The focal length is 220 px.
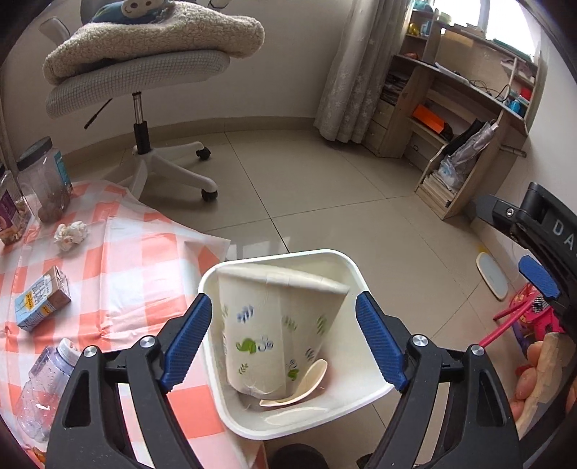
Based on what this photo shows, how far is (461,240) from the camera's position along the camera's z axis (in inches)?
34.68

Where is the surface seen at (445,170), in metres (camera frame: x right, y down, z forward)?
(0.836, -0.357, 0.891)

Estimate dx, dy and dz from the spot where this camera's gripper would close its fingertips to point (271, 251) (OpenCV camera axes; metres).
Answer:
(-0.037, 0.001, 0.523)

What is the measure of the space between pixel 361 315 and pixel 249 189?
777mm

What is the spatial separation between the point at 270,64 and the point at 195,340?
1319 mm

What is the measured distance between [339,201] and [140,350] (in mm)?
885

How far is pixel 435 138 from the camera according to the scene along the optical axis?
1010 millimetres

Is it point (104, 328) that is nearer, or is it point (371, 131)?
point (104, 328)

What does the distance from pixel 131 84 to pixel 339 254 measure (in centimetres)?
51.2

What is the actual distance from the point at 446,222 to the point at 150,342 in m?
1.29

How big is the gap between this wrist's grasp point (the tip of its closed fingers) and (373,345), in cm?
6.2

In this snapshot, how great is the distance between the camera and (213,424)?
15.7 cm

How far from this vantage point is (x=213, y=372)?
19.2 centimetres

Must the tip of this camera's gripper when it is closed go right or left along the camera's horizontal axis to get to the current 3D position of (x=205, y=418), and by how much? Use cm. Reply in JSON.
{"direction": "left", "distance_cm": 7.9}

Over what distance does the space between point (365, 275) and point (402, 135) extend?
1123 mm

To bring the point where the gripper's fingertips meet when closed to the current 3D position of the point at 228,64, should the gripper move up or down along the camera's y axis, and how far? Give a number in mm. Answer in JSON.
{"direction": "up", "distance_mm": 464}

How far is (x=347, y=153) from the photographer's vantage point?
1218 millimetres

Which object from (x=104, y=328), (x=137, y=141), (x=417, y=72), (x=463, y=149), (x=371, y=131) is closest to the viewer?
(x=104, y=328)

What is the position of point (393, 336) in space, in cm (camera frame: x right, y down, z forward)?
(4.3, 3.9, 7.4)

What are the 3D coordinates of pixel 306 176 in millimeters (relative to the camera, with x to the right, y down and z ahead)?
(99, -275, 953)

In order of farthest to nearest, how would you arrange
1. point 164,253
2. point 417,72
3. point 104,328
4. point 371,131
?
point 371,131
point 417,72
point 164,253
point 104,328

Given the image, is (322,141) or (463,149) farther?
(322,141)

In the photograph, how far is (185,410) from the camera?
16.0cm

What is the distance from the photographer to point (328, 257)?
0.33 m

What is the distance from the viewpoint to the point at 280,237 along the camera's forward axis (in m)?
0.69

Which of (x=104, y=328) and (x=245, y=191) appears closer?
(x=104, y=328)

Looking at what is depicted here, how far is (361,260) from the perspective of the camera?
27.17 inches
